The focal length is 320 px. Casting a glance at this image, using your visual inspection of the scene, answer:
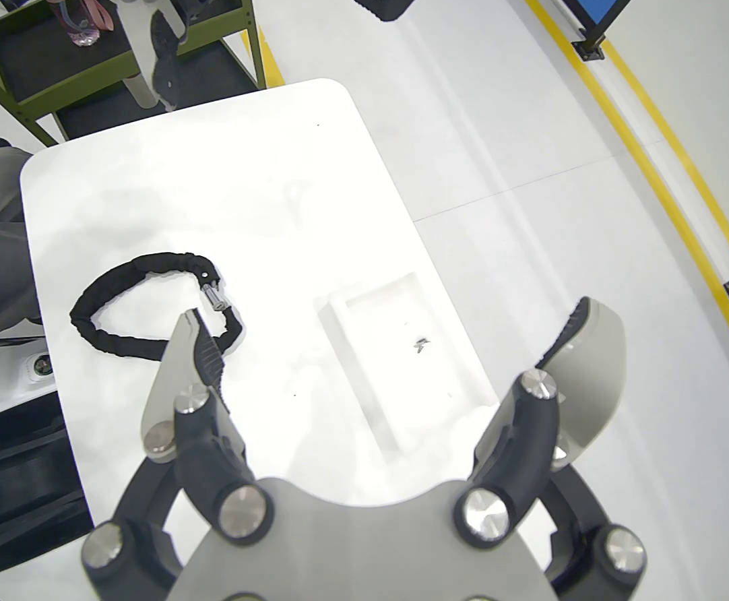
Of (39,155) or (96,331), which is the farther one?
(39,155)

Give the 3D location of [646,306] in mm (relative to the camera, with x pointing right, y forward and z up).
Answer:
(1229, 1312, -29)

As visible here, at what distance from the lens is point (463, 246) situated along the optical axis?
1.260 metres

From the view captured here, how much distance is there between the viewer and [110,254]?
493 mm

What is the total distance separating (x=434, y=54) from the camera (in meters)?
1.471

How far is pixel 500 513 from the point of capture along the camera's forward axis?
57mm

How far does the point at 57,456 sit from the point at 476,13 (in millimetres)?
2436

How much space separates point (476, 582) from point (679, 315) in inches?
74.60

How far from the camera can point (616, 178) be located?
145.2cm

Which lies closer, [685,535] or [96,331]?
[96,331]

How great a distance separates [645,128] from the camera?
1567 mm

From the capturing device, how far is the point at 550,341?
47.86 inches

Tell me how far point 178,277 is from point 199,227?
0.088 m

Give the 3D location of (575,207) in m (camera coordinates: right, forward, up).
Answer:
(0.939, 1.375, 0.418)

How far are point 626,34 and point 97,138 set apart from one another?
2.424m

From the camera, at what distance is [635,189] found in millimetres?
1452

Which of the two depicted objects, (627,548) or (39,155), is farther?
(39,155)

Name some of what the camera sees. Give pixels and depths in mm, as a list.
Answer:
- key (423, 347): 510 mm
